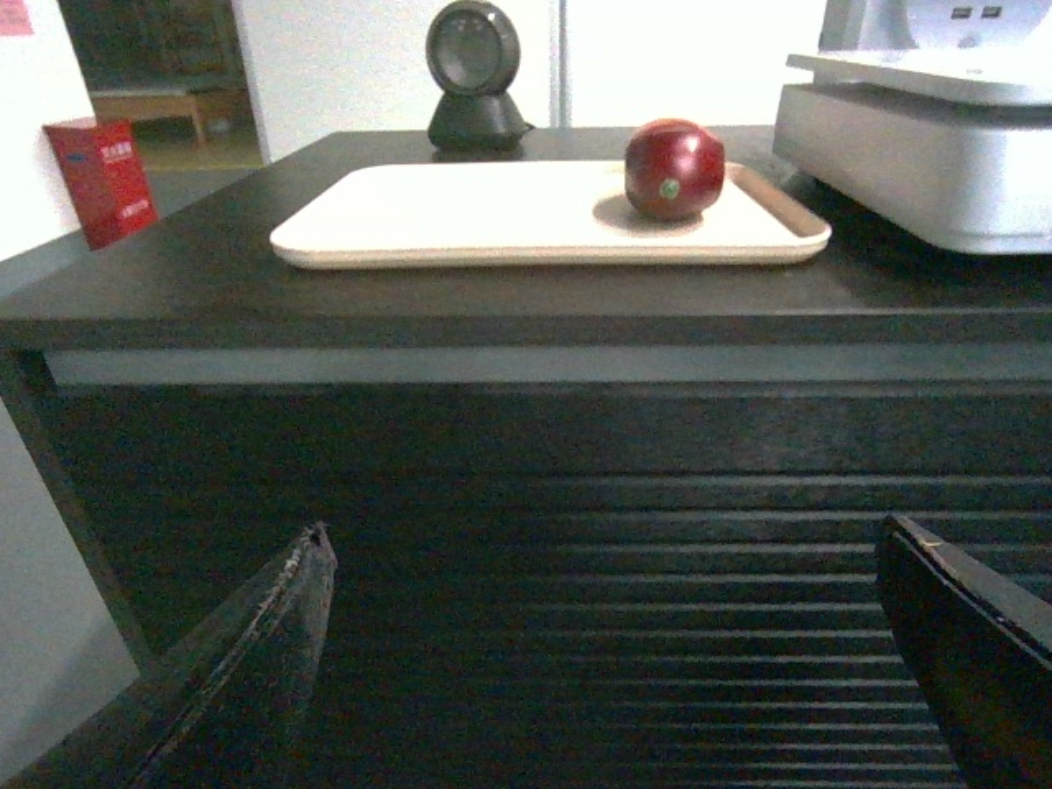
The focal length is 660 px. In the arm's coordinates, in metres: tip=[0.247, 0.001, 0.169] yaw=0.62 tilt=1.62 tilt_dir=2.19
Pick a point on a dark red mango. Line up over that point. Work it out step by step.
Dark red mango: at (671, 166)
Going straight down, the gripper lands at: (590, 750)
Offset right in the picture ≈ 0.068 m
Offset up in the picture ≈ 0.324 m
Picture right, in the arm's axes = (cos(yaw), sin(yaw)) = (cos(0.62), sin(0.62)) = (0.814, 0.581)
Picture up, in the arm's axes = (-sin(yaw), cos(yaw)) = (-0.581, 0.814)
Move = offset right × picture right + offset up × picture up = 0.068 × (0.814, 0.581) + 0.324 × (-0.581, 0.814) = (-0.133, 0.303) m
Target = tip + move = (0.247, 0.001) + (-0.133, 0.303) = (0.114, 0.304) m
Length of the move = √((-0.133)² + 0.303²) = 0.331 m
Lined up before moving (within 0.02 m)? 0.331 ≥ 0.02, so no
